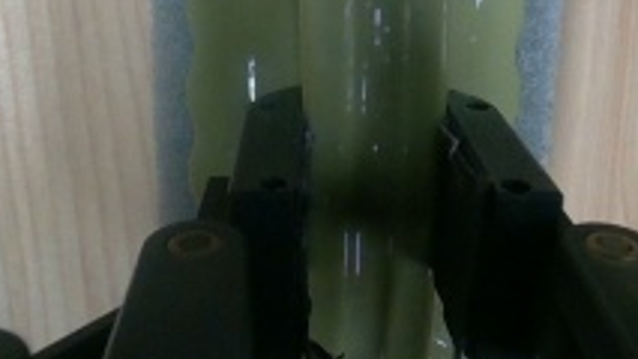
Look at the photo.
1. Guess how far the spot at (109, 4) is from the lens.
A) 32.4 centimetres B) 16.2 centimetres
B
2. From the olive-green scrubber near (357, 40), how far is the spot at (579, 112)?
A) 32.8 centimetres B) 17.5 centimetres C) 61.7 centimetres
B
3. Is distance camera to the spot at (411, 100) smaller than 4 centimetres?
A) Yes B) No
B
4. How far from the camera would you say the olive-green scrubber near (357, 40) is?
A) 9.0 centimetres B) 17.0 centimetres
A
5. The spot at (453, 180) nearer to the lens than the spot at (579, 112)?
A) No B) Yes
B
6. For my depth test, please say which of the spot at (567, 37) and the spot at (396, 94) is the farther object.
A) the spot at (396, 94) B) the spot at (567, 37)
B
